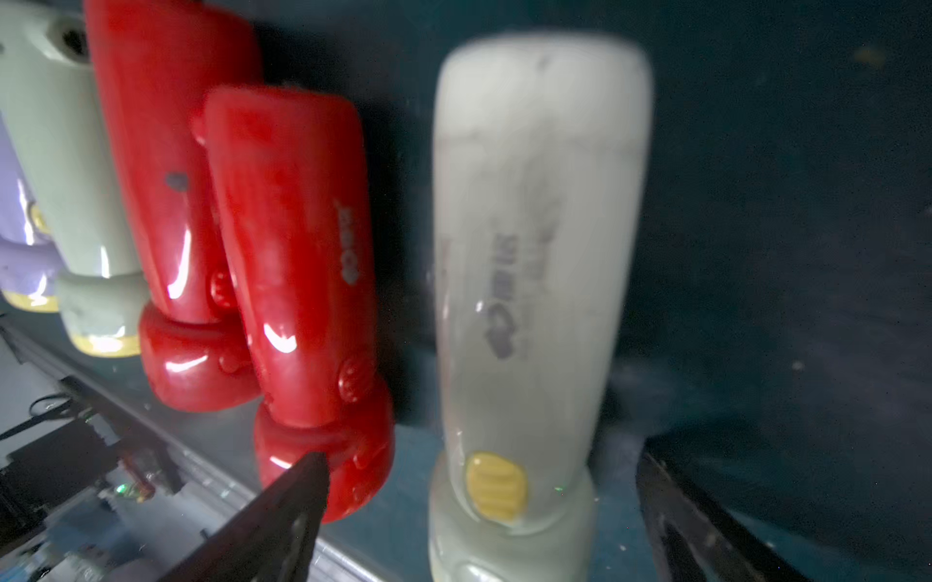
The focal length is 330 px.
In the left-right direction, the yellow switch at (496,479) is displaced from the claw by 0.4 cm right.
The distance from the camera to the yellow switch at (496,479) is 7.7 cm.
